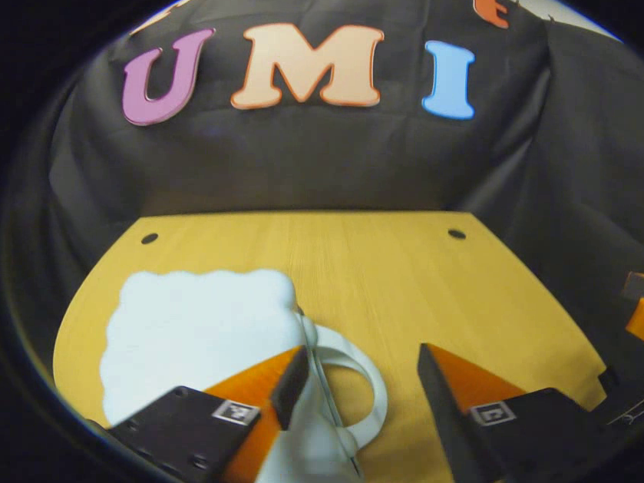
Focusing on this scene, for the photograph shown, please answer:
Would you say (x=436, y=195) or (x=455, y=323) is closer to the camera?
(x=455, y=323)

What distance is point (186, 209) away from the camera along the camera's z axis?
62.4cm

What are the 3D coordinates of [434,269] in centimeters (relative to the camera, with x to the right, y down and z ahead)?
(22.1, 6.3, 44.3)

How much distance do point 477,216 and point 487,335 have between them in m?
0.513

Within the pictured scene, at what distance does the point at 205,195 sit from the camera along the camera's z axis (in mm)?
599

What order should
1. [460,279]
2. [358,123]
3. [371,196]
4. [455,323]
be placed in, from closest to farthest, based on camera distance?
1. [455,323]
2. [460,279]
3. [358,123]
4. [371,196]

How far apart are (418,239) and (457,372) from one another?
48.7cm

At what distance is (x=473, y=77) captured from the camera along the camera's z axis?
1.368 feet

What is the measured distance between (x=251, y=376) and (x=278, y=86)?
576 millimetres

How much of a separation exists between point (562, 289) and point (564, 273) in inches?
2.66

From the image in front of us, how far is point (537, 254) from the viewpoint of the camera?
543 mm

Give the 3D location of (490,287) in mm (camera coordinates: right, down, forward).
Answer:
(321, 100, 385)

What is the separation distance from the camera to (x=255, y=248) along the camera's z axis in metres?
0.516

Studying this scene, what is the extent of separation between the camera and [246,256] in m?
0.493

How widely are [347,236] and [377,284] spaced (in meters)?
0.174

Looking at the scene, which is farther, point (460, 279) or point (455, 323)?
point (460, 279)

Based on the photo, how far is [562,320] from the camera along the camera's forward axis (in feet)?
0.910

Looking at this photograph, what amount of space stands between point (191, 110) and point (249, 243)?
396 millimetres

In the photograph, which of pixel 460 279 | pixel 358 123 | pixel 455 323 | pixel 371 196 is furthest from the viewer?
pixel 371 196

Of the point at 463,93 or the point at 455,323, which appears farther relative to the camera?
the point at 463,93

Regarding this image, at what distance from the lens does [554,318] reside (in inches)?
11.35

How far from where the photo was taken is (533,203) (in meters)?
0.531

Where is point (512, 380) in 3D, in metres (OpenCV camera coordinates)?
(0.254, 0.222, 0.210)
